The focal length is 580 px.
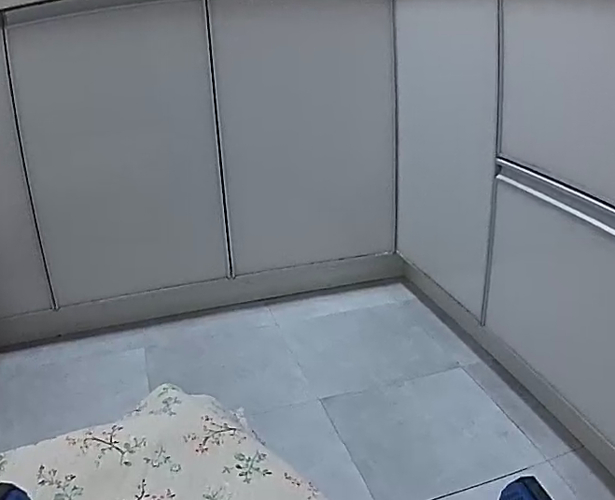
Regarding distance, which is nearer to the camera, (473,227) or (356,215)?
(473,227)

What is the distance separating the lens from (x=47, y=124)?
3.429 ft

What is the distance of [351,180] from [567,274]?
0.60m

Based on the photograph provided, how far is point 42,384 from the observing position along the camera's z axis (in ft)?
3.48

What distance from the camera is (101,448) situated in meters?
0.48

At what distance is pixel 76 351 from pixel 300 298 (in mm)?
536

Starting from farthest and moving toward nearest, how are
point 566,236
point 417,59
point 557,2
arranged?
point 417,59
point 566,236
point 557,2

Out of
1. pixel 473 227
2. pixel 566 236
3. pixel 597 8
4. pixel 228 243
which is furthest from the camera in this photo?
pixel 228 243

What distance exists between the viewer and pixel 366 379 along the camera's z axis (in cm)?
106.1

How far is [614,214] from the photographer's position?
69.3 centimetres

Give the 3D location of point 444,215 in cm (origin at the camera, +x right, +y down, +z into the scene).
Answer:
(27.8, -7.4, 114.9)

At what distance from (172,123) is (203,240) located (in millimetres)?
266

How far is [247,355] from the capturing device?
3.771ft

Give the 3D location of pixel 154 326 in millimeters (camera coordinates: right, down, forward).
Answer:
(-348, 171, 1270)

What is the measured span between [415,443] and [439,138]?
58.5 centimetres

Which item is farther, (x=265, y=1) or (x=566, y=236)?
(x=265, y=1)

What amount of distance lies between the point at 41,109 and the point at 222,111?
0.37m

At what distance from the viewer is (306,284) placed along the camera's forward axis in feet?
4.47

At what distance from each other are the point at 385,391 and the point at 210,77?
70.2 cm

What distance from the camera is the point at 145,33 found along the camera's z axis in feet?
3.44

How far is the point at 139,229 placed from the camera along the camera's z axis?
3.887 ft

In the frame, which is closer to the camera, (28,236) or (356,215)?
(28,236)

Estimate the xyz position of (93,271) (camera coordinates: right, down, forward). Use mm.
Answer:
(-460, 39, 1184)
